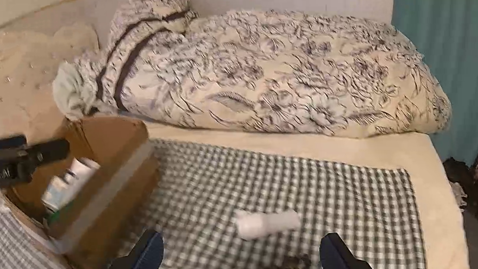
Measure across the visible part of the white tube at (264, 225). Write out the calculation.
Physical span ≈ 10.8 cm
Endpoints: (235, 225), (301, 225)
Span in the image = 301 - 235 = 66 px
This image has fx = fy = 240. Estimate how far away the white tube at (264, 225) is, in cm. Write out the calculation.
Distance = focal length * physical span / span in the image = 240 * 10.8 / 66 = 39.3 cm
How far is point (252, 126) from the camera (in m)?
0.60
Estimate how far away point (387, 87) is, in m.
0.55
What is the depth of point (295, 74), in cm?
58.8
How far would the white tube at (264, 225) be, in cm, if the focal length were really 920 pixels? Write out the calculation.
Distance = focal length * physical span / span in the image = 920 * 10.8 / 66 = 150.5 cm
